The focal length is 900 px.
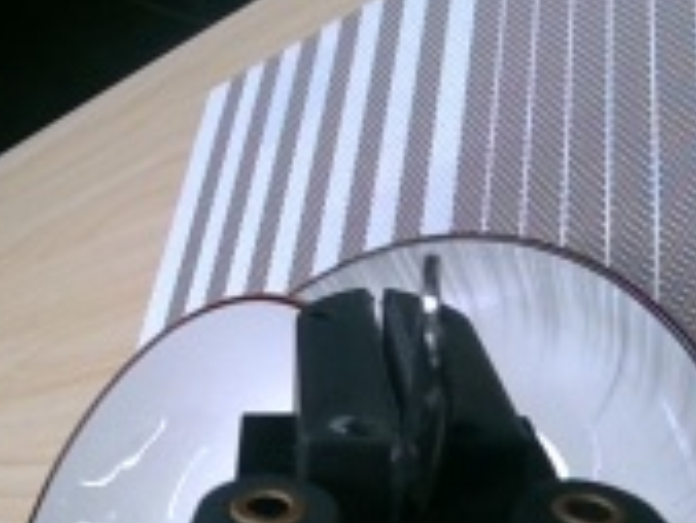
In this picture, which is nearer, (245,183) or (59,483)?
(59,483)

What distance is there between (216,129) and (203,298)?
3.79 inches

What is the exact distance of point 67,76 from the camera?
1516 millimetres

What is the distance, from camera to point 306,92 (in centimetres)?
36.9

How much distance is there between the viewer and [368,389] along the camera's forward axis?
0.088m

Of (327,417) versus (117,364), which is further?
(117,364)

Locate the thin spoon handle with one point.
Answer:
[430,323]

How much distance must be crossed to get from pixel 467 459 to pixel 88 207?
0.407 metres

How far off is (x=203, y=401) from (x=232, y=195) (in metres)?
0.169

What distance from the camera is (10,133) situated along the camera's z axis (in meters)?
1.451

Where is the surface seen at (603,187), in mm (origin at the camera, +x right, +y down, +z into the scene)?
(67, -20, 244)

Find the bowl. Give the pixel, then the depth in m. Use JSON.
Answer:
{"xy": [611, 360], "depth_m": 0.195}

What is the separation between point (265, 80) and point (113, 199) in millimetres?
104

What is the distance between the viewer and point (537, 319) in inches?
8.37

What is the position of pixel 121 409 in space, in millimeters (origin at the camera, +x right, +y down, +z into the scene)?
(-55, 36, 211)

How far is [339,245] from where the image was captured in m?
0.305

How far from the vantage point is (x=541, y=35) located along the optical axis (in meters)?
0.292

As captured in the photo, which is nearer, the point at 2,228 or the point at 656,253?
the point at 656,253

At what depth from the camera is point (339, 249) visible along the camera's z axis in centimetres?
30.3
